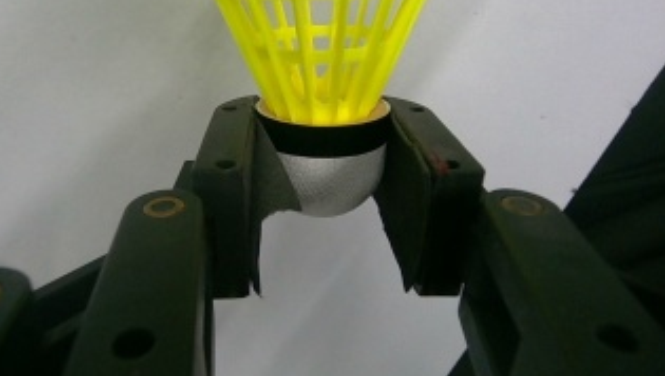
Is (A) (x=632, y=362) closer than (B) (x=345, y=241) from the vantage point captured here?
Yes

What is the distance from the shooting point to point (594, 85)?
0.17 m

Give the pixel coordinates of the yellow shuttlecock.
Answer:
[321, 7]

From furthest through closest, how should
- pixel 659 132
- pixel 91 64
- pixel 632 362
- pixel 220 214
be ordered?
pixel 659 132
pixel 91 64
pixel 220 214
pixel 632 362

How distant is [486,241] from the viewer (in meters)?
0.08

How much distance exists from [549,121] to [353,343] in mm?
103

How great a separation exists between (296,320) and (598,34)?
14.3cm

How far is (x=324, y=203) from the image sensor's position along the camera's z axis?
95 mm

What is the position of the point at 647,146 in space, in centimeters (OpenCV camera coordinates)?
(17.1, -2.3, 26.2)

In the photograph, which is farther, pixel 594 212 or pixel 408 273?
pixel 594 212

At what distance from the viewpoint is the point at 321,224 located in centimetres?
14.9

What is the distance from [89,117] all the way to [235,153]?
0.07 meters

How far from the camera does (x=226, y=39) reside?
0.13 metres

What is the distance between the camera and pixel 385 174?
102mm

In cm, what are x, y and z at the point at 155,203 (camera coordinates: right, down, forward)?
(-3.0, 0.3, 7.4)

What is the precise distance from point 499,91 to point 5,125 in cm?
15.3

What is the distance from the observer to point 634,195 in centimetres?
26.5

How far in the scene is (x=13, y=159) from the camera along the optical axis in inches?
4.76
